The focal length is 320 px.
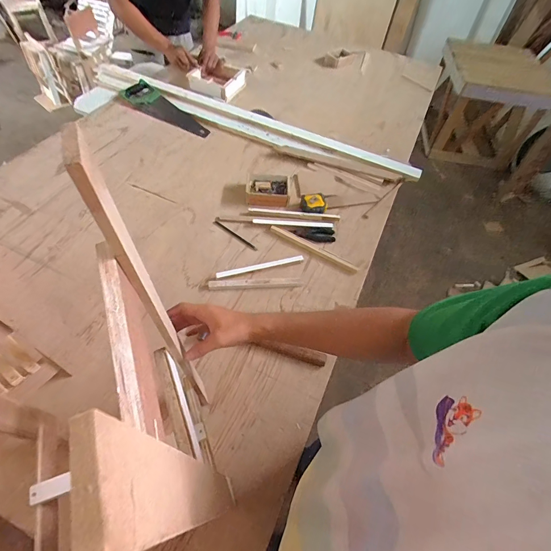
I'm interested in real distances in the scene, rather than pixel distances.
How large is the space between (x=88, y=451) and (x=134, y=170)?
1175 millimetres

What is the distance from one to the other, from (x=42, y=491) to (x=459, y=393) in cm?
58.0

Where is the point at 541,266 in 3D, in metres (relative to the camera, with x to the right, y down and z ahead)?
(1.650, -0.055, 2.001)

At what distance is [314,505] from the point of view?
368 millimetres

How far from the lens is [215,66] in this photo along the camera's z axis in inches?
56.06

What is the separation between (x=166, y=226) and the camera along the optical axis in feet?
3.15

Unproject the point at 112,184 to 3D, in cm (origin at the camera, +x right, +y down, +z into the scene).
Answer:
(-54.7, -30.5, 107.9)

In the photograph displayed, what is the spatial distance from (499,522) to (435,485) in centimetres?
5.1

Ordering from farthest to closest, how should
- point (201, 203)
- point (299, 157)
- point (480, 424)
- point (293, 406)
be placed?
point (299, 157)
point (201, 203)
point (293, 406)
point (480, 424)

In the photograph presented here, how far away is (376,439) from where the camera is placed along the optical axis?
317 mm

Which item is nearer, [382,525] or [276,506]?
[382,525]

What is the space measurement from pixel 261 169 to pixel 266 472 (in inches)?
37.37

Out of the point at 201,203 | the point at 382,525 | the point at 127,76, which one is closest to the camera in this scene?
the point at 382,525

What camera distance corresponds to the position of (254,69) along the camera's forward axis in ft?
5.22

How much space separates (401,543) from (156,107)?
150.4 cm

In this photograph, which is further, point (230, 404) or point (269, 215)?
point (269, 215)

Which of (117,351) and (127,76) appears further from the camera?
(127,76)

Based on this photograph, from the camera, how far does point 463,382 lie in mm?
251

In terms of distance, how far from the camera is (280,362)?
29.86 inches

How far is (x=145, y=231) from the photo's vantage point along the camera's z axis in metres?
0.95

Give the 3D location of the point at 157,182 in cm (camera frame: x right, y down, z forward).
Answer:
(-40.1, -31.4, 109.0)

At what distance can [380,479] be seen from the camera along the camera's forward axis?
0.922 feet

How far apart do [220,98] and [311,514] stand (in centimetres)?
143.0
